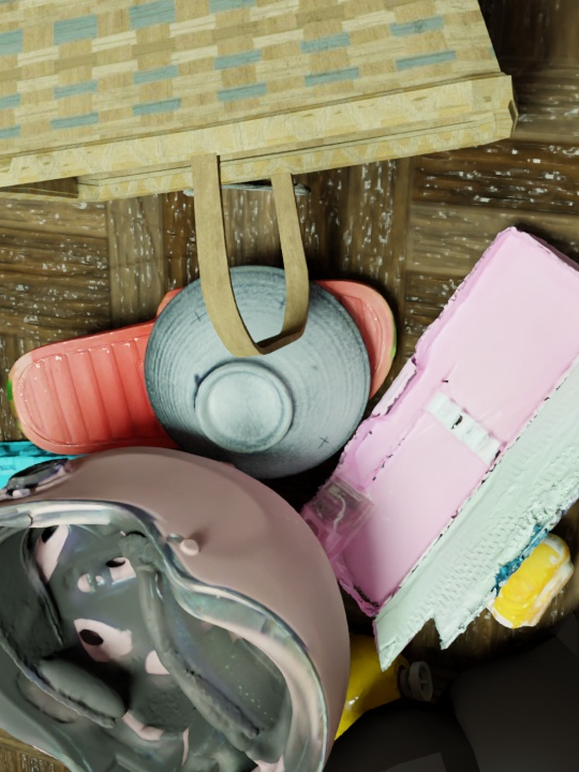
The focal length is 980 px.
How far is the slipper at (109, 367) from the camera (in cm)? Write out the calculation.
Edges: (15, 416), (396, 330)
Actual span parallel to the image plane ~ 24.8 cm
Apparent span = sqrt((396 - 15)**2 + (416 - 330)**2) = 391 px
Distance = focal length * actual span / apparent span = 980 * 24.8 / 391 = 62.2 cm
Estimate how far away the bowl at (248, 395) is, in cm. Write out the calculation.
Edges: (143, 369), (371, 369)
Actual span parallel to the image plane ~ 13.1 cm
Apparent span = 371 - 143 = 228 px
Distance = focal length * actual span / apparent span = 980 * 13.1 / 228 = 56.3 cm
